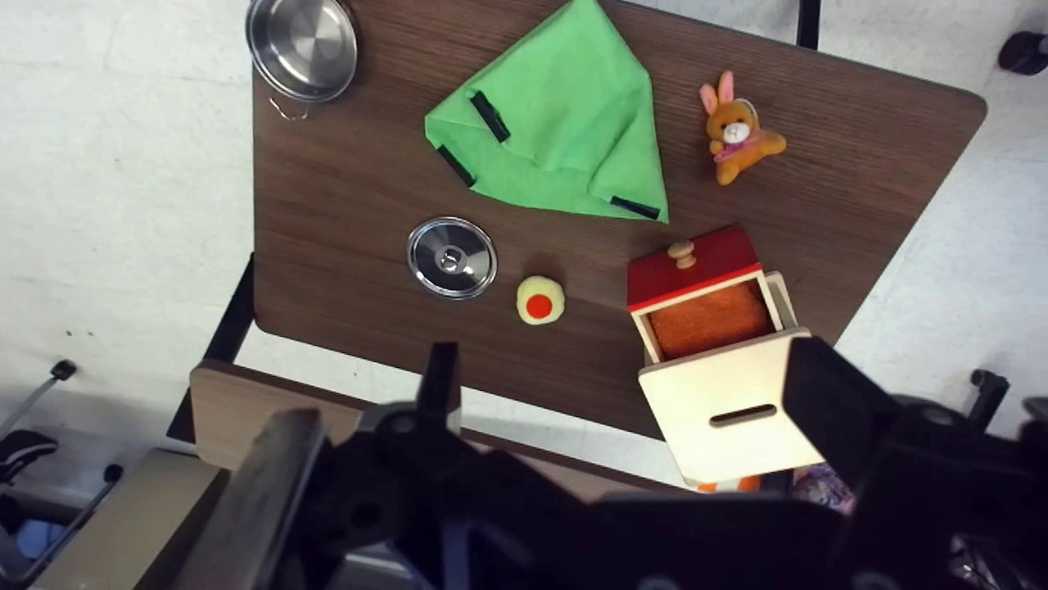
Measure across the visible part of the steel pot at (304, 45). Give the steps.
True size ≈ 9.2 cm
Edges: (250, 51), (358, 51)
Size in pixels = 358 − 250 = 108 px
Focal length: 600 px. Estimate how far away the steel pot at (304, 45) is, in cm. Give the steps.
Distance from the camera = focal length × true size / size in pixels = 600 × 9.2 / 108 = 51.1 cm
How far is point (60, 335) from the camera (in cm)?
193.9
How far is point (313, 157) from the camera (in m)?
0.60
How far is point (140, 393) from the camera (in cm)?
202.7
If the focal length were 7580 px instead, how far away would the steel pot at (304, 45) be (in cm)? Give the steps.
Distance from the camera = focal length × true size / size in pixels = 7580 × 9.2 / 108 = 645.7 cm
